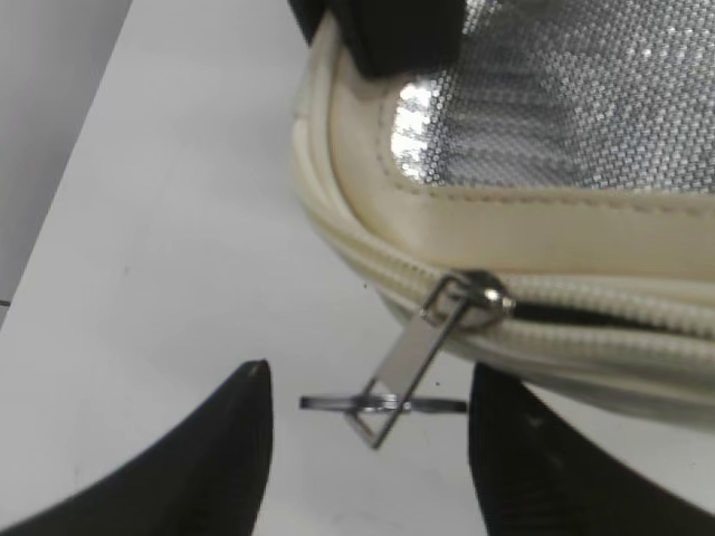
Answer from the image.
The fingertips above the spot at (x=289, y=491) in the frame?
yes
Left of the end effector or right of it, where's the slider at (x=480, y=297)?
right
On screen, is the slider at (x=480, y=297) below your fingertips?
no
